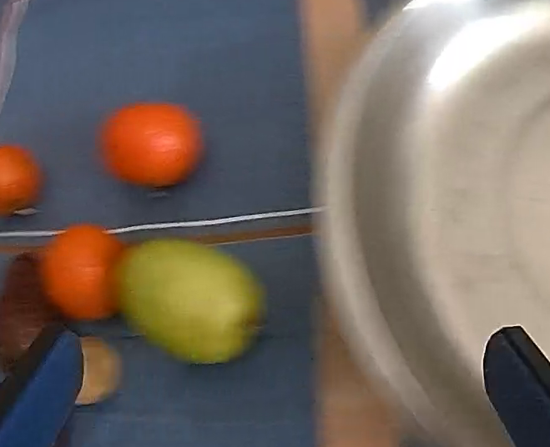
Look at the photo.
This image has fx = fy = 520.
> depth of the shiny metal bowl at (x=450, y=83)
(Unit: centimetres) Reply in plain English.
That's 19.0 cm.
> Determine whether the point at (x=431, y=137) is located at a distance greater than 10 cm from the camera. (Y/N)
Y
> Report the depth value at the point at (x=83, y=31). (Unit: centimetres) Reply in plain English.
Estimated at 26.9 cm.
